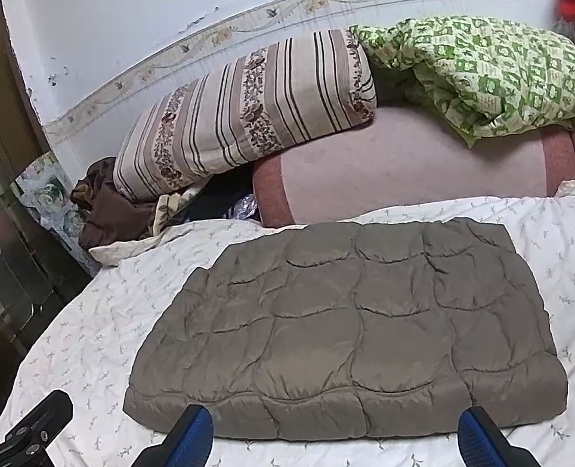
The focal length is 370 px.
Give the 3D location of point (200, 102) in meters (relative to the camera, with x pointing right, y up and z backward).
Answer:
(-0.248, 0.376, -0.976)

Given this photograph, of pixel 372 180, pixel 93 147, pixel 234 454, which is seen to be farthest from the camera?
pixel 93 147

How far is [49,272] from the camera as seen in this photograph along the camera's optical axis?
47.36 inches

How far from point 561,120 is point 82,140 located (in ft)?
5.22

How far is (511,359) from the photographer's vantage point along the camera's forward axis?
27.7cm

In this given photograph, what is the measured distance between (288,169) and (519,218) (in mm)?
540

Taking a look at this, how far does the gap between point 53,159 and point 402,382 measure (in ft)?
4.66

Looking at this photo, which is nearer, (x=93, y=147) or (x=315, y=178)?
(x=315, y=178)

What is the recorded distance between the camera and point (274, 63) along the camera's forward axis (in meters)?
0.91

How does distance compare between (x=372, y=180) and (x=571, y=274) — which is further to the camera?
(x=372, y=180)

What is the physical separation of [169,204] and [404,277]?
762 millimetres

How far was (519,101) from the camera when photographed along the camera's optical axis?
1.945 ft

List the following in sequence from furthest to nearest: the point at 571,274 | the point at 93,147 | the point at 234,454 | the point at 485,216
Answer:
the point at 93,147 → the point at 485,216 → the point at 571,274 → the point at 234,454

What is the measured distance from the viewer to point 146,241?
99.8cm

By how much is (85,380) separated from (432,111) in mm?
958

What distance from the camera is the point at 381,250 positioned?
1.550 feet

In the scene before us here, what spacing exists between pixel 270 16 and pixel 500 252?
93.7 centimetres

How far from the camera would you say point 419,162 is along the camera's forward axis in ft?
2.58

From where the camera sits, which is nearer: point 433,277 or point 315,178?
point 433,277

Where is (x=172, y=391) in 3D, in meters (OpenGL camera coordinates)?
(-0.140, -0.177, -0.388)

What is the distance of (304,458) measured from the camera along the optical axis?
1.129 feet

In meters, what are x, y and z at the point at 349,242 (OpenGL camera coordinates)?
(0.084, -0.012, -0.498)

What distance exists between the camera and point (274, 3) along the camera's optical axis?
0.95m
